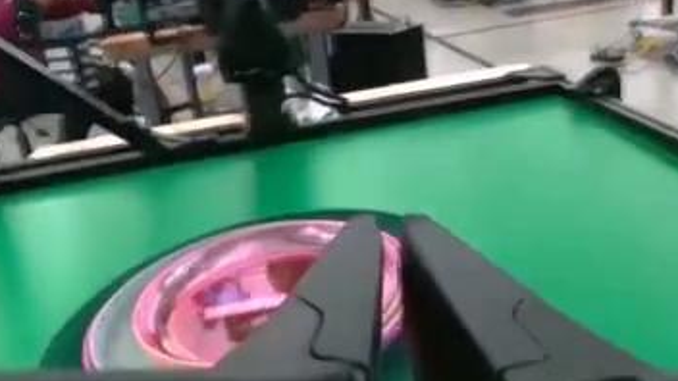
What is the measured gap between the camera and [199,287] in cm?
40.3

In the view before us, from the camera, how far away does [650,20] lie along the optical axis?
170.05 inches

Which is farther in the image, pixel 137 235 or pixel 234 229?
pixel 137 235

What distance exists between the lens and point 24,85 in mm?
710

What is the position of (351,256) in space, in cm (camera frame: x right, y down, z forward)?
(0.2, 0.9, 8.8)

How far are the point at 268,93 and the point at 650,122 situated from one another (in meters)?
0.413

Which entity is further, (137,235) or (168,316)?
(137,235)

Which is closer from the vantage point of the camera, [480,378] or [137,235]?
[480,378]

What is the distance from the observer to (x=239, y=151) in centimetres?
76.2

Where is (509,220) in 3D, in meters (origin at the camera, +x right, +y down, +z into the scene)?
(0.135, 0.023, 0.501)

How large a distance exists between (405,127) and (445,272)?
0.677 meters

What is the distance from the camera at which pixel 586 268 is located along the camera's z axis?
42.3 cm

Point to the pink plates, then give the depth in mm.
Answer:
(216, 297), 400 mm

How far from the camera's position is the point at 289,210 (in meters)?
0.580

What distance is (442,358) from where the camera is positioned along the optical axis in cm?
8.2

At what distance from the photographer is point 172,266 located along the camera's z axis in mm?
420

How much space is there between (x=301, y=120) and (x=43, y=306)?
38.5 centimetres

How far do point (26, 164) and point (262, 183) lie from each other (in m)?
0.351
